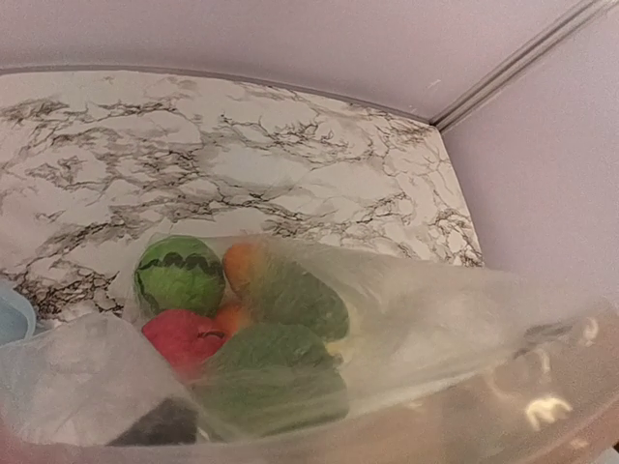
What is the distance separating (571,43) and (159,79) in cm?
68.8

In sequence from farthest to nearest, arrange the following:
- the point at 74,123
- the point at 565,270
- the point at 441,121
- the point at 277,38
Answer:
1. the point at 441,121
2. the point at 565,270
3. the point at 277,38
4. the point at 74,123

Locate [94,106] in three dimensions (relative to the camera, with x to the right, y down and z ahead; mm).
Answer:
(-271, -161, 315)

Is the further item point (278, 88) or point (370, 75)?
point (370, 75)

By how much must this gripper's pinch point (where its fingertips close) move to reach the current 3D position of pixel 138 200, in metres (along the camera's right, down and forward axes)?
(-0.189, -0.094, 0.219)

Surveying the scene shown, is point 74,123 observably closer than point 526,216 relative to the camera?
Yes

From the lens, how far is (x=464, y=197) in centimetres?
64.6

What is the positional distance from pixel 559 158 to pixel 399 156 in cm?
29.9

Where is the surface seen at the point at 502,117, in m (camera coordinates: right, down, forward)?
(0.373, -0.242, 0.549)

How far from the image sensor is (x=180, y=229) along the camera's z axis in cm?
32.5

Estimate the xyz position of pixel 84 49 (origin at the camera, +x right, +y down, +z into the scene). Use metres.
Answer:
(-0.311, -0.254, 0.313)

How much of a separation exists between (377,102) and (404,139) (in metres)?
0.089

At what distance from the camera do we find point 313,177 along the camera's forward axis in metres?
0.434

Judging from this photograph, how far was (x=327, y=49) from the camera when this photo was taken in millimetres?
441

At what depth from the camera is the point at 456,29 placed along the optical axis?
16.55 inches

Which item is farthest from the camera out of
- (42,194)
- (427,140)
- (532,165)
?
(427,140)

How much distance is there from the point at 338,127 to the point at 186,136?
0.783 feet

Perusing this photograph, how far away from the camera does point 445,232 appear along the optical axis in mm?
535

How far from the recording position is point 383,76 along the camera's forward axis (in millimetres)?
518

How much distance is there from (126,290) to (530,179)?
2.130ft

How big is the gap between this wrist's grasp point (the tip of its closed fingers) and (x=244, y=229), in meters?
0.287

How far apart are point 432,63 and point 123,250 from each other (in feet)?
1.815

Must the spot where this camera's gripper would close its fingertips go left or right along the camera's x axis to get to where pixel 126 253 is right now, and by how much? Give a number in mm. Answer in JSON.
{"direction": "left", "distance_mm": 190}

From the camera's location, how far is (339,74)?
49.8 cm

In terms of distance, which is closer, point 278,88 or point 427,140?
point 278,88

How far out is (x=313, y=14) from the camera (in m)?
0.371
